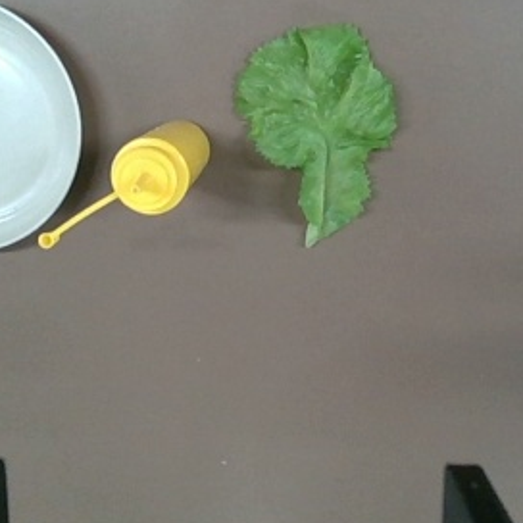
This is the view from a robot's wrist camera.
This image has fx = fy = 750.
How far does the camera sit from the lettuce leaf at (312, 100)?
56.4 cm
Looking at the lettuce leaf at (312, 100), how wide is it?
11.0 cm
How far apart, point to point, are the lettuce leaf at (312, 100) and the yellow squeeze bottle at (158, 164)?
16.9 cm
